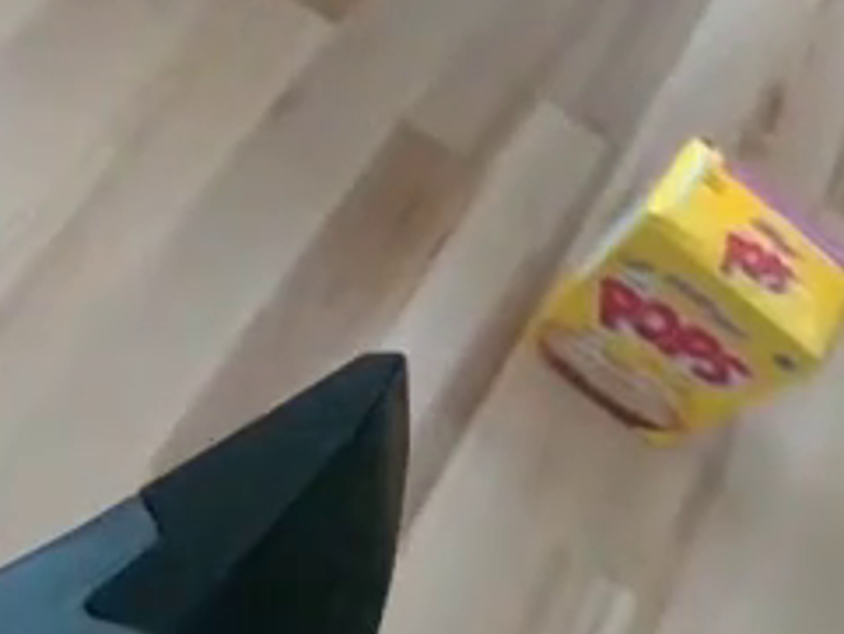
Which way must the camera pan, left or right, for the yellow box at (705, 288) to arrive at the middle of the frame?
right
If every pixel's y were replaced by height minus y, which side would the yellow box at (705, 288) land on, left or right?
right
